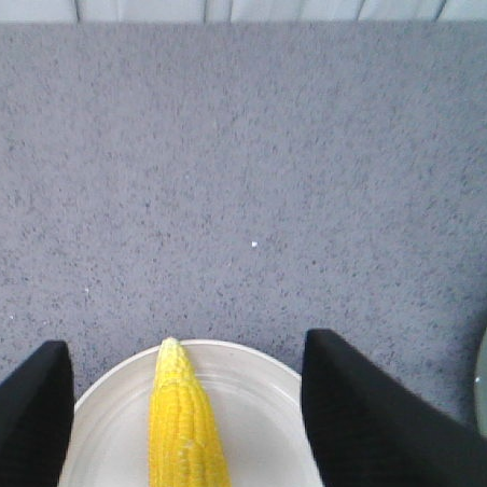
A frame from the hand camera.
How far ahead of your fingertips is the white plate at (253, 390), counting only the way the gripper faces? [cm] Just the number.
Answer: 19.4
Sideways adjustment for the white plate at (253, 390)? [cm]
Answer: 4.8 to the right
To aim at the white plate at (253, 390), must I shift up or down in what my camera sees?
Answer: down
